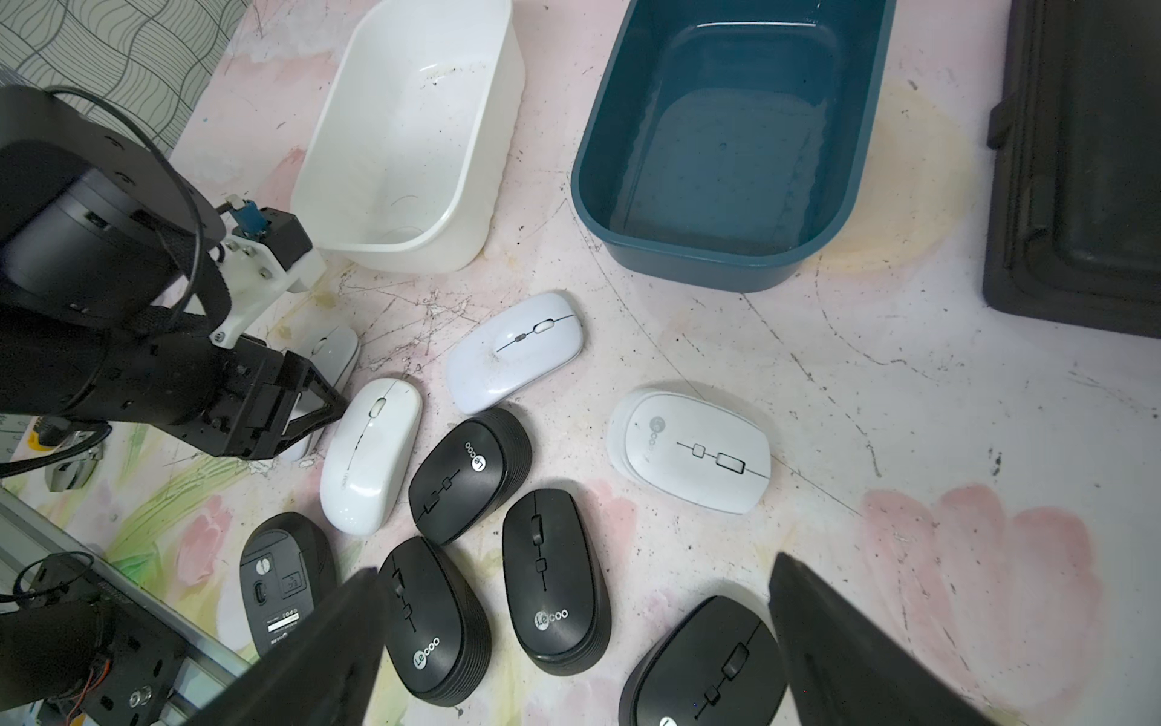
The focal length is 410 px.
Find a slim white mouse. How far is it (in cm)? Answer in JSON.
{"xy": [369, 455], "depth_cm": 29.6}
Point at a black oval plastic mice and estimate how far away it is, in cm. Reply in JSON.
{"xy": [554, 578], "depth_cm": 24.1}
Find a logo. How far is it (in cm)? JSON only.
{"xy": [421, 654], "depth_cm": 24.9}
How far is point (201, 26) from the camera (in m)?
0.562
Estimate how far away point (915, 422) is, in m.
0.237
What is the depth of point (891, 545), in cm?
22.6
